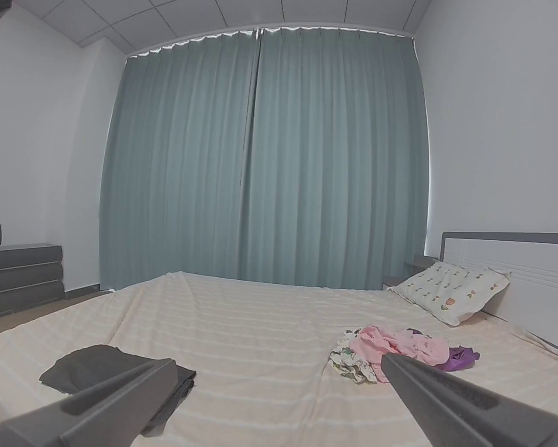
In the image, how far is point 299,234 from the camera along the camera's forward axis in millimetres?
1872

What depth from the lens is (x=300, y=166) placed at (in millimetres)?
1896

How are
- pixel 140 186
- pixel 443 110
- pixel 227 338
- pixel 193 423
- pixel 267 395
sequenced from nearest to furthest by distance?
pixel 193 423 < pixel 267 395 < pixel 227 338 < pixel 443 110 < pixel 140 186

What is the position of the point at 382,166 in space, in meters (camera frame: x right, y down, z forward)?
(0.883, -0.499, 1.829)

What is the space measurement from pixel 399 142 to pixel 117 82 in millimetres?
3153

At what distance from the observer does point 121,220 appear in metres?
2.092

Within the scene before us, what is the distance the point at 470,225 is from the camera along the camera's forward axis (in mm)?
1174

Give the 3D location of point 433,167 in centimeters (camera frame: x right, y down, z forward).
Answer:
(131.4, -50.4, 170.0)

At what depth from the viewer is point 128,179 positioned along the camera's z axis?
82.54 inches

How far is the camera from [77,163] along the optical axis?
1.770 metres

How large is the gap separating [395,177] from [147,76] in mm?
2823

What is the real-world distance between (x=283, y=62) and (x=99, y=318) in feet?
7.984

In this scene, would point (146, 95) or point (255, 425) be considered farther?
point (146, 95)

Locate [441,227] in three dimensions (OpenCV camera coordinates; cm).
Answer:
(125.7, 0.5, 152.6)

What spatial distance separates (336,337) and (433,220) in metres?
1.473

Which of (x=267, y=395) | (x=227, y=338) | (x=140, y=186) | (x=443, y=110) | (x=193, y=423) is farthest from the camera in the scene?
(x=140, y=186)

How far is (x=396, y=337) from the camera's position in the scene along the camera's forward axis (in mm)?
551

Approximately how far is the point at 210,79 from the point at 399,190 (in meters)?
2.074

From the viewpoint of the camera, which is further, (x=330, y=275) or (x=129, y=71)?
(x=129, y=71)

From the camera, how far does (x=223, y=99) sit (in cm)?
200.6

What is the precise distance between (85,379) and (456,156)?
216.7 centimetres

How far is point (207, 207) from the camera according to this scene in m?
1.980

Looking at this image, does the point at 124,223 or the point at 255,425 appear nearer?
the point at 255,425
